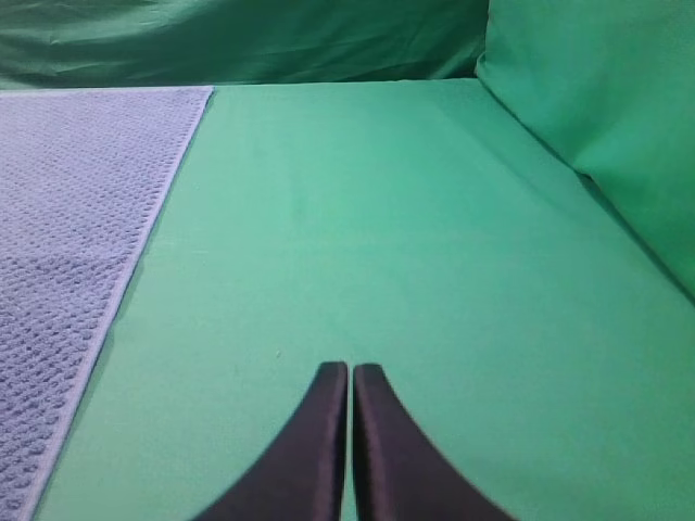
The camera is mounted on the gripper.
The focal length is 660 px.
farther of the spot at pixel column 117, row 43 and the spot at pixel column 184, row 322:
The spot at pixel column 117, row 43.
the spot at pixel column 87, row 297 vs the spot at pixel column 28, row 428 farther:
The spot at pixel column 87, row 297.
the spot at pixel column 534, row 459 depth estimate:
31 centimeters.
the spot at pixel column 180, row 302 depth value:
40 centimeters.
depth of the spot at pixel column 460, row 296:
41 centimeters.
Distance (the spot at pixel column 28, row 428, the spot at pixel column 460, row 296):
25 centimeters.
